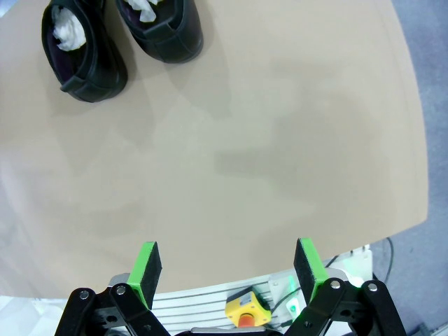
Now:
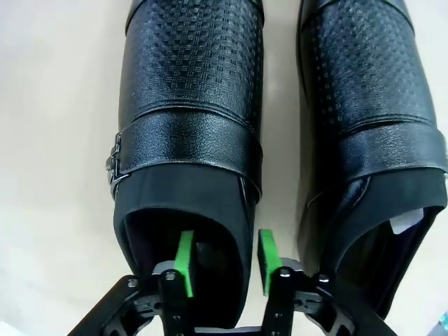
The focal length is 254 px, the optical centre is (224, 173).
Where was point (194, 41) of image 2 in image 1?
out of view
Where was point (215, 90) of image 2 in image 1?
out of view
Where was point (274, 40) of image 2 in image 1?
out of view
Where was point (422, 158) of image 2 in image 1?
out of view
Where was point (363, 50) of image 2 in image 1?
out of view
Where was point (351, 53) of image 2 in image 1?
out of view
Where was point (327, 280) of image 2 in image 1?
on the gripper
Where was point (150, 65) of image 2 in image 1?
out of view
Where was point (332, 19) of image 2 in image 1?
out of view
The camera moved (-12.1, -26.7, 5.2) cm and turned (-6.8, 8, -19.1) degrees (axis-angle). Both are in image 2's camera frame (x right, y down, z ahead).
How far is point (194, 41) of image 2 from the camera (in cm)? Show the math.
In image 1: out of view, so can't triangulate
Estimated depth ≈ 11.1 cm
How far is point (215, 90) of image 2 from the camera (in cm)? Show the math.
In image 1: out of view, so can't triangulate
Estimated depth ≈ 11.0 cm
